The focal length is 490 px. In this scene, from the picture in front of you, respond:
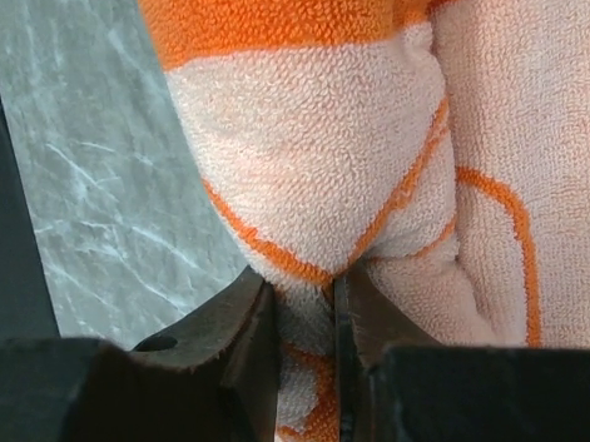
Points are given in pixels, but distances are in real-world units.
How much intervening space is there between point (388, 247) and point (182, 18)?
2.75 inches

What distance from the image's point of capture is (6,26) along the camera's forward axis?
0.798 ft

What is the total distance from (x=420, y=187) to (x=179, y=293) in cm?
15.6

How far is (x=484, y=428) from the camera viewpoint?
0.099ft

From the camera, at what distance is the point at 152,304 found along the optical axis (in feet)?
0.830

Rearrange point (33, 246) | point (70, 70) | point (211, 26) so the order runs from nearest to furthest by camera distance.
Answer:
point (211, 26) < point (70, 70) < point (33, 246)

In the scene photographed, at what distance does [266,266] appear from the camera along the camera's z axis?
10.9cm

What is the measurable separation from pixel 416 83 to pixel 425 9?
20 mm

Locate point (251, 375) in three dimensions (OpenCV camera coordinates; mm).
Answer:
(-6, 23, 75)

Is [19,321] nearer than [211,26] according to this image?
No

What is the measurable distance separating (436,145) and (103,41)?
16.3 cm

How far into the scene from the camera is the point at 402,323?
0.282 ft

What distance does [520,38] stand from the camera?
0.116m

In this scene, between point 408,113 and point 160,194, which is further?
point 160,194

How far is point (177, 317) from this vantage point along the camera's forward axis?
247 mm

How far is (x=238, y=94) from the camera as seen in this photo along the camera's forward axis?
0.095 meters

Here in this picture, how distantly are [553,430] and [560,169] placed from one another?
11.1 cm

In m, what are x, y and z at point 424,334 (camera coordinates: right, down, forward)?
(0.021, 0.018, 0.080)

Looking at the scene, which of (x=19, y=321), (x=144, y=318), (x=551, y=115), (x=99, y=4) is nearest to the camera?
(x=551, y=115)

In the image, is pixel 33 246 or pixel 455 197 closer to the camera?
pixel 455 197

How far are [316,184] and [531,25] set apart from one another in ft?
0.225

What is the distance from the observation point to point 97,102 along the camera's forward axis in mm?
228

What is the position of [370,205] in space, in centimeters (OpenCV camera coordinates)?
(1.6, -0.3, 10.5)
